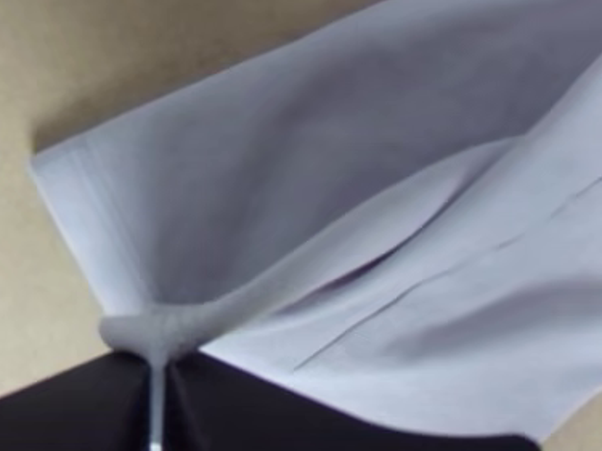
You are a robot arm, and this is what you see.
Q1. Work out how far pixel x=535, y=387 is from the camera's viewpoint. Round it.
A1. around 23 centimeters

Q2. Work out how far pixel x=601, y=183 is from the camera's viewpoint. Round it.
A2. around 24 centimeters

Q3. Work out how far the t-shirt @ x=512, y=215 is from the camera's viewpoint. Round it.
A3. around 22 centimeters

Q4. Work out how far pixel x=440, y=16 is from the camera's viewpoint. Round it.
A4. around 21 centimeters

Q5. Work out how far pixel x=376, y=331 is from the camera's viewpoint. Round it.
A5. around 21 centimeters

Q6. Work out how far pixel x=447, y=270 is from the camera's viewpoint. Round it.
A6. around 22 centimeters

